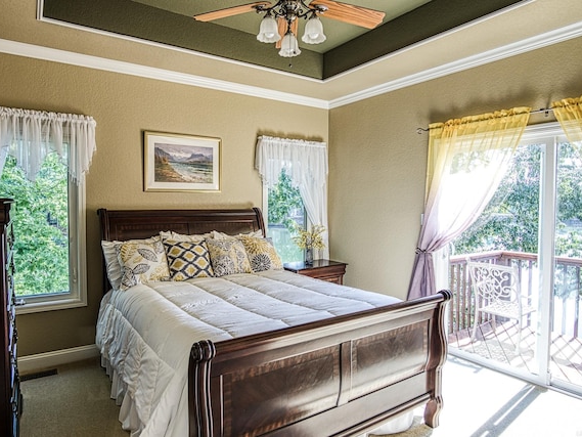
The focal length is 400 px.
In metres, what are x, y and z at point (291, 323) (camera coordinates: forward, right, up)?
(2.16, 0.00, -0.57)

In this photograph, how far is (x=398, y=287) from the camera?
423 centimetres

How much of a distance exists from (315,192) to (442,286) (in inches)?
72.0

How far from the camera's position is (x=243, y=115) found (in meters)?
4.39

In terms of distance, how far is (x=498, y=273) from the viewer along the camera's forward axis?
3.51m

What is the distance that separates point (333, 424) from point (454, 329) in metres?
2.29

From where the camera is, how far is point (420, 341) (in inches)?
99.3

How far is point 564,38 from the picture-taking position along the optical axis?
294cm

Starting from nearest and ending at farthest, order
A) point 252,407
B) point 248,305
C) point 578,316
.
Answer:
point 252,407 < point 248,305 < point 578,316

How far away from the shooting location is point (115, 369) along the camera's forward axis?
9.03ft

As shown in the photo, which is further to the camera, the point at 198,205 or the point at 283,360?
the point at 198,205

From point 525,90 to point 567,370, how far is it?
222cm

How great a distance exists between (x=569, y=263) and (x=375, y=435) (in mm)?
1978

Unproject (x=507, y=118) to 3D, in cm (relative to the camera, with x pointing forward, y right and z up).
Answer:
(322, 174, 80)

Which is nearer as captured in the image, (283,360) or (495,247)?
(283,360)

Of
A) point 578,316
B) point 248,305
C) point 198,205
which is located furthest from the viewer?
point 198,205

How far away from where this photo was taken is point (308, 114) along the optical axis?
4.90 metres

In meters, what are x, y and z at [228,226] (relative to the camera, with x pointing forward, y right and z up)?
(4.15, -0.66, -0.09)

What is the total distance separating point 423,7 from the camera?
10.6 feet

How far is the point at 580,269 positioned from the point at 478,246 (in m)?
0.79

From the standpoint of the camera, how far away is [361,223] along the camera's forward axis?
464 centimetres

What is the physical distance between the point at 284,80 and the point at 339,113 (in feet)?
3.33

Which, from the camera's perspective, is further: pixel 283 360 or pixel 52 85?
pixel 52 85
